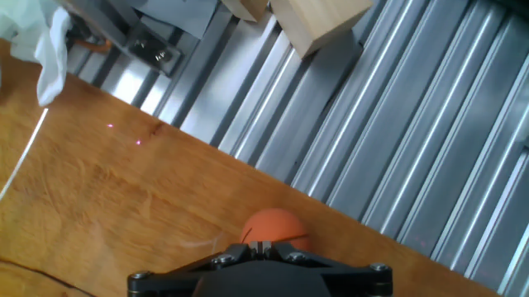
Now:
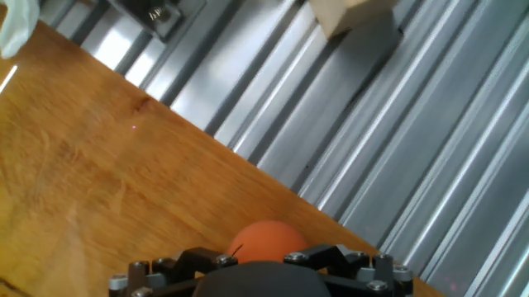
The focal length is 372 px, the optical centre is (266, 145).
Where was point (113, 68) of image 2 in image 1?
[130, 103]
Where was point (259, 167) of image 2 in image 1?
[257, 167]
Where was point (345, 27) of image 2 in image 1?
[316, 48]
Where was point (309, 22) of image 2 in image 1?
[285, 47]
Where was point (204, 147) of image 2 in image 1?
[211, 157]
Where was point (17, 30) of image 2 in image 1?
[50, 83]
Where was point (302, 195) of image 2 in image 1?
[294, 186]
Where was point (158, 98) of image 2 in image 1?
[169, 122]
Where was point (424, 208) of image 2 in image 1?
[393, 184]
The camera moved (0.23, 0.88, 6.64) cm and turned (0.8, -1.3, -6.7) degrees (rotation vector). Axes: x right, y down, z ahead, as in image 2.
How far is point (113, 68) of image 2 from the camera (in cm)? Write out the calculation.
In image 1: (130, 103)
Lens distortion: small
Corrected for the turn = (130, 103) rotated by (-0.8, 1.3, 6.7) degrees = (145, 94)
Disparity in x = 145 - 113 = 32 px
Pixels from centre = 145 - 266 = -121 px
Depth = (focal length · move right - pixels from centre · move ahead) / disparity = (372 · 0.23 - (-121) · 6.64) / 32 = (85.56 - (-803.44)) / 32 = 889 / 32 = 27.8 cm
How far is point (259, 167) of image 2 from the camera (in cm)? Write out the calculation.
In image 1: (257, 167)
Lens distortion: small
Corrected for the turn = (257, 167) rotated by (-0.8, 1.3, 6.7) degrees = (263, 171)
Disparity in x = 263 - 259 = 4 px, too small to triangulate
Estimated depth ≈ 28.7 cm
